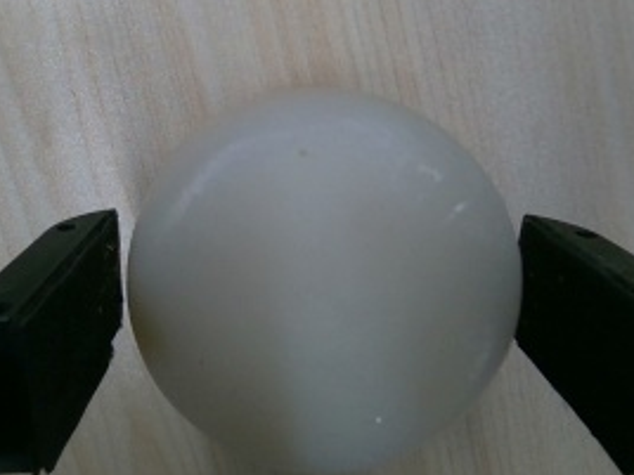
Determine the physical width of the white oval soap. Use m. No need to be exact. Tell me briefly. Something like 0.06 m.
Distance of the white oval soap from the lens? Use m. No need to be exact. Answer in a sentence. I'd say 0.08 m.
